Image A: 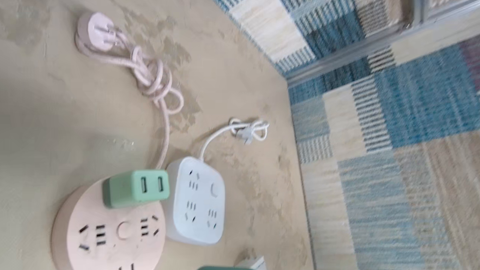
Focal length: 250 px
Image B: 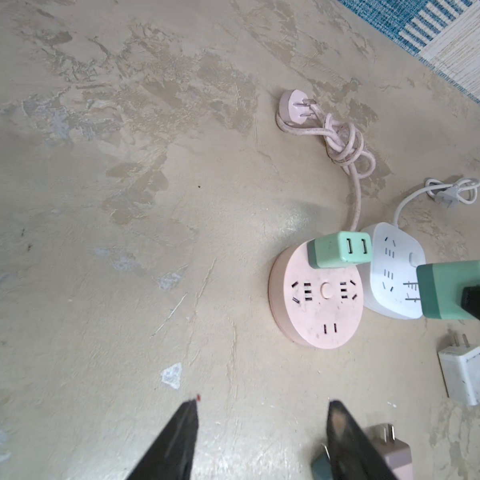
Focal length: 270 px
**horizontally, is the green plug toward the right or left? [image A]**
Left

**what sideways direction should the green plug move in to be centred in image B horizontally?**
Left

